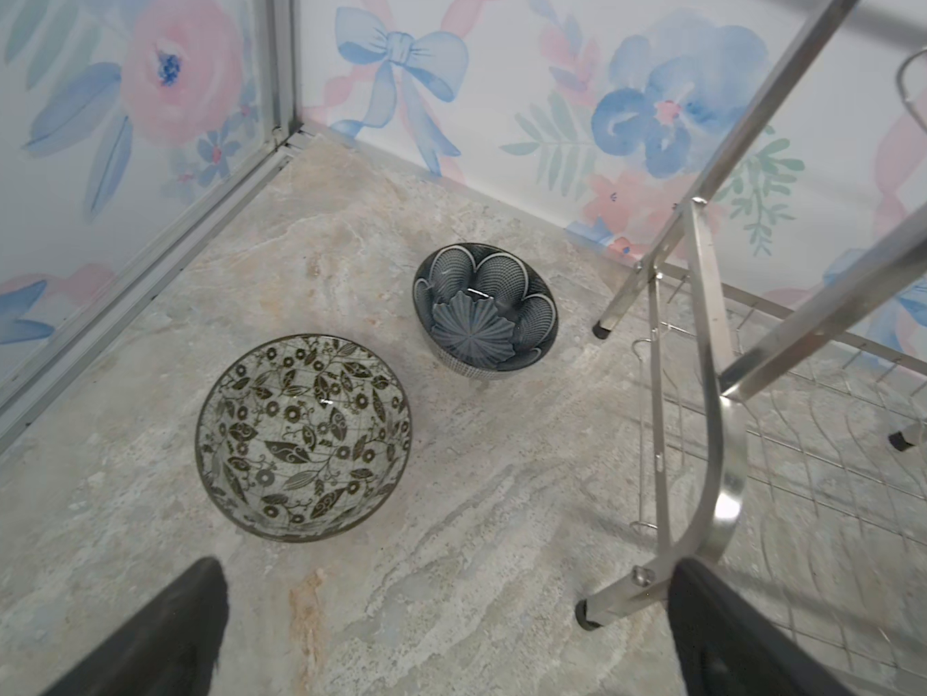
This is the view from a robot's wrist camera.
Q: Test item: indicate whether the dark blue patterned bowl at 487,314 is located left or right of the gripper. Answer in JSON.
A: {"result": "right"}
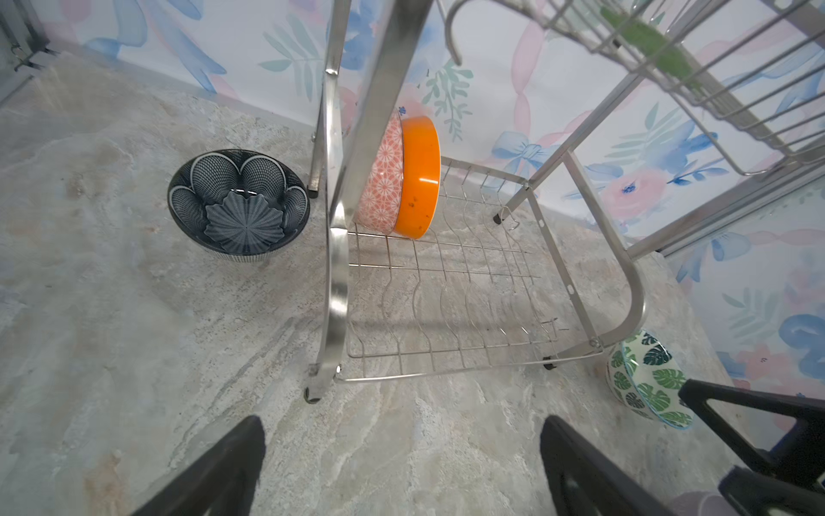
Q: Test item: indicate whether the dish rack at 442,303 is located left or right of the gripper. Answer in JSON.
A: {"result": "right"}
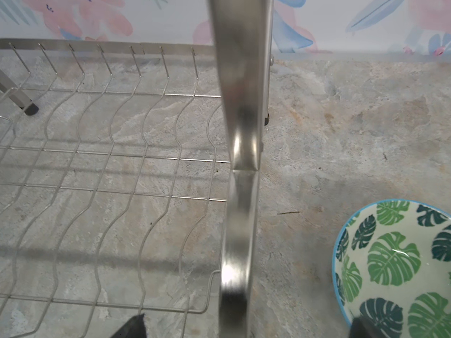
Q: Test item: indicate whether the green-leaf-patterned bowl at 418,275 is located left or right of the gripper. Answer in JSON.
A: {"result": "right"}
